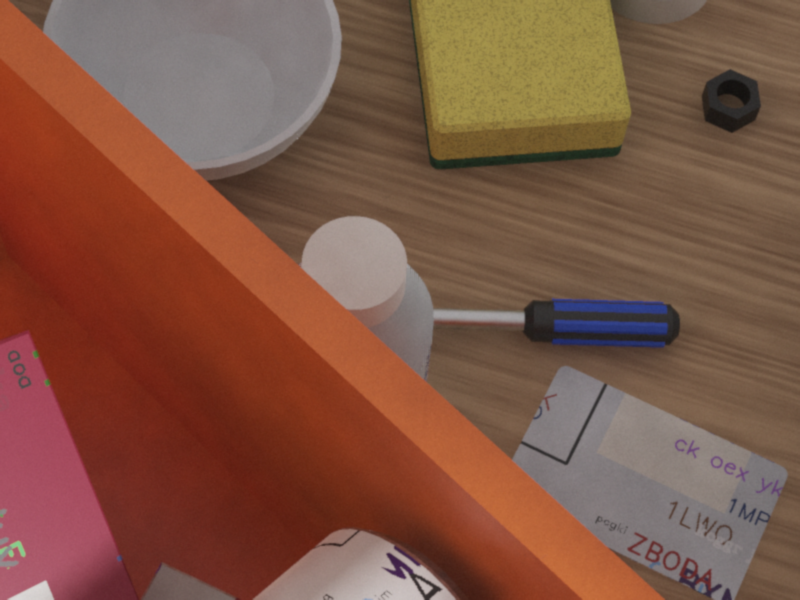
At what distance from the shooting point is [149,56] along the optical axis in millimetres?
657

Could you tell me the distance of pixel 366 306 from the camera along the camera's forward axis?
0.491 m

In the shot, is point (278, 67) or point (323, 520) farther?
point (278, 67)

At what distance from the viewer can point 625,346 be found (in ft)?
1.995

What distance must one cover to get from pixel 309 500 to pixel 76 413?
0.107 meters

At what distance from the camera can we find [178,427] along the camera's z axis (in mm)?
592

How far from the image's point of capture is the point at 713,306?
2.043ft

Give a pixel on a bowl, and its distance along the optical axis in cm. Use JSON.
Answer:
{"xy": [208, 70], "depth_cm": 65.5}

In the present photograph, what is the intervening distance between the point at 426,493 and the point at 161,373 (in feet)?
0.513

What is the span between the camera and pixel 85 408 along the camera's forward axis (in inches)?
23.40

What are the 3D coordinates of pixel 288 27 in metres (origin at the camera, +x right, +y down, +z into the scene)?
(-0.042, -0.102, 0.651)

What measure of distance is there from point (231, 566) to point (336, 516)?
2.73 inches

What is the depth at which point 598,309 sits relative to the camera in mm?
603

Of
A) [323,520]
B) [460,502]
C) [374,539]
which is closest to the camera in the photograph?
[460,502]

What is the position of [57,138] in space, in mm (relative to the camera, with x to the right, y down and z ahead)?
(-92, -43, 468)

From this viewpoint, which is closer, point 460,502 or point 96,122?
point 460,502

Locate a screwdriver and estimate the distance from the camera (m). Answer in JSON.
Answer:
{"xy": [574, 322], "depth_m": 0.601}

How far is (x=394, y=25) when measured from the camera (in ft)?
2.204
